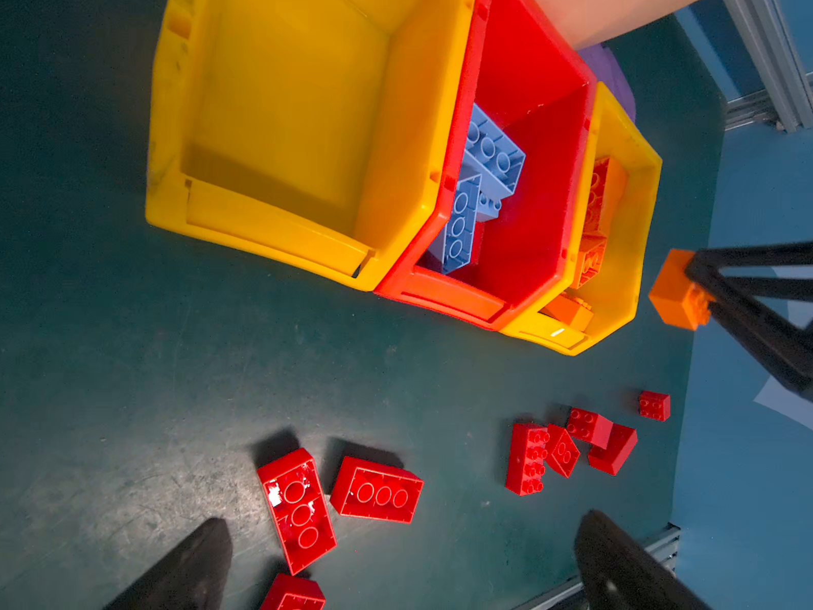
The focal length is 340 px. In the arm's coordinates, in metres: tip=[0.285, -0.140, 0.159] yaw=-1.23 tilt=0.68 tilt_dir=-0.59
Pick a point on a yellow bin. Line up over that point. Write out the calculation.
Yellow bin: at (305, 91)
Going straight down, the gripper lands at: (267, 396)
Gap right in the image ~ 0.027 m
Gap up in the image ~ 0.177 m
Image right, in the arm's axes = (cos(yaw), sin(yaw)) = (cos(-1.23), sin(-1.23)) = (0.334, -0.942)
Image up, in the arm's axes = (-sin(yaw), cos(yaw)) = (0.942, 0.334)
Move = gap right * image right + gap up * image up = 0.027 * (0.334, -0.942) + 0.177 * (0.942, 0.334) = (0.176, 0.034) m
Goal = tip + move = (0.285, -0.140) + (0.176, 0.034) = (0.461, -0.106) m
Length of the move = sqrt(0.176**2 + 0.034**2) = 0.179 m
Lined up before the move (within 0.02 m)? 0.179 >= 0.02, so no
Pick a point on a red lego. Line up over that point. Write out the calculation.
Red lego: at (292, 485)
Going straight down, the gripper lands at: (267, 396)
Gap right in the image ~ 0.009 m
Gap up in the image ~ -0.051 m
Image right, in the arm's axes = (cos(yaw), sin(yaw)) = (cos(-1.23), sin(-1.23)) = (0.334, -0.942)
Image up, in the arm's axes = (-sin(yaw), cos(yaw)) = (0.942, 0.334)
Move = gap right * image right + gap up * image up = 0.009 * (0.334, -0.942) + (-0.051) * (0.942, 0.334) = (-0.045, -0.026) m
Goal = tip + move = (0.285, -0.140) + (-0.045, -0.026) = (0.240, -0.166) m
Length of the move = sqrt((-0.045)**2 + (-0.026)**2) = 0.052 m
Lined up before the move (within 0.02 m)? 0.052 >= 0.02, so no
